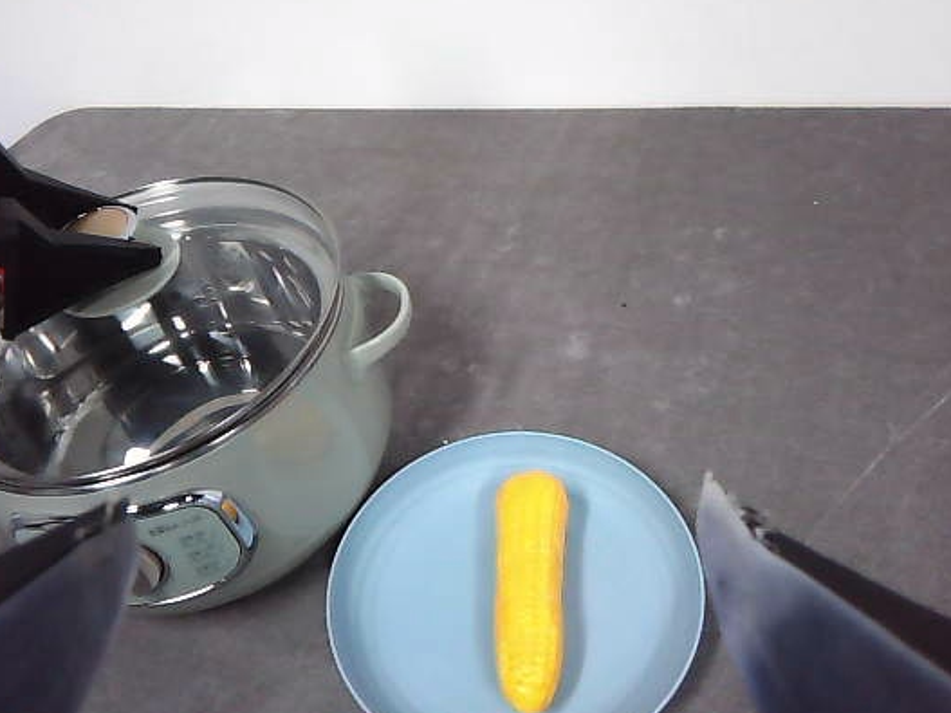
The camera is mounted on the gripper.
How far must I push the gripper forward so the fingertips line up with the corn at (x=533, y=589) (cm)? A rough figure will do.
around 23 centimetres
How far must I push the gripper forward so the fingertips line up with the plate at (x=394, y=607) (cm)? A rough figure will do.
around 26 centimetres
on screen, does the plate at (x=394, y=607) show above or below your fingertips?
below
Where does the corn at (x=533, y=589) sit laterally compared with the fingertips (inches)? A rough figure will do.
2 inches to the right
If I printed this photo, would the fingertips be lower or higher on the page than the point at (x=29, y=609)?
higher
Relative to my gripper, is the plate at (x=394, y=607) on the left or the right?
left
